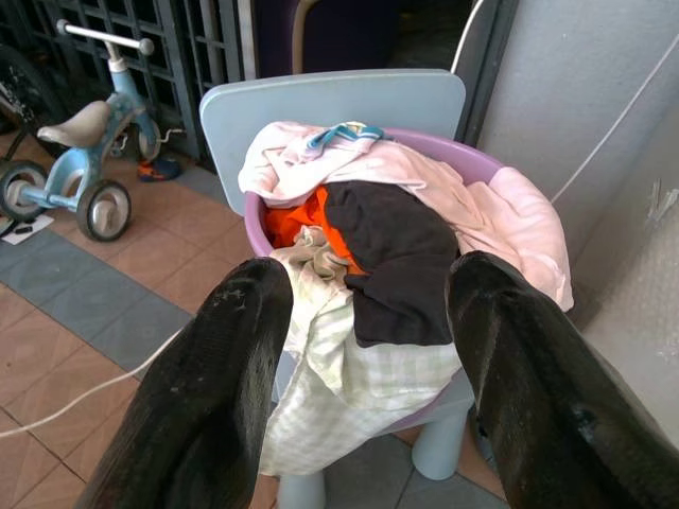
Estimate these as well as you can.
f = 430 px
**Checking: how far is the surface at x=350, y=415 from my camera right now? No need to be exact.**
0.44 m

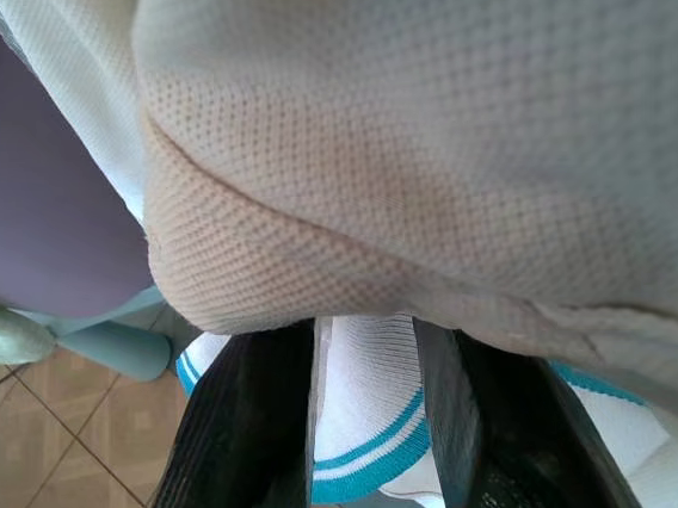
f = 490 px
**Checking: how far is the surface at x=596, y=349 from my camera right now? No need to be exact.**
0.06 m

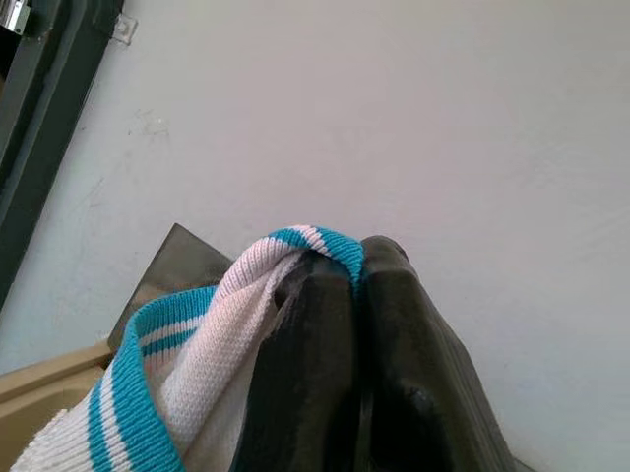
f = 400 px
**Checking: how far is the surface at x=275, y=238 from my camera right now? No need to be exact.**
0.09 m

